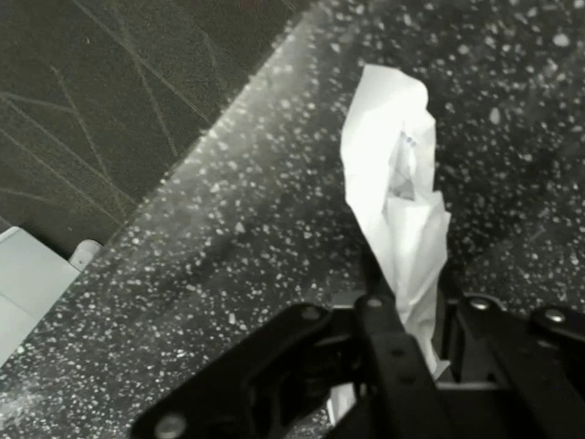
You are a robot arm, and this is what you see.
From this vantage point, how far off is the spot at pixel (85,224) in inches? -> ~48.8 inches
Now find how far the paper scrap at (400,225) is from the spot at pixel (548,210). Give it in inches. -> ~2.1 inches
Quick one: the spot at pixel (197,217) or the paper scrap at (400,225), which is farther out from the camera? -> the spot at pixel (197,217)
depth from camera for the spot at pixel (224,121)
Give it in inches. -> ~5.9 inches
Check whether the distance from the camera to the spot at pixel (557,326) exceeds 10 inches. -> no
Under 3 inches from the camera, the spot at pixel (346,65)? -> no
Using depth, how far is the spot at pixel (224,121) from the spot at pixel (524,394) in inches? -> ~4.5 inches
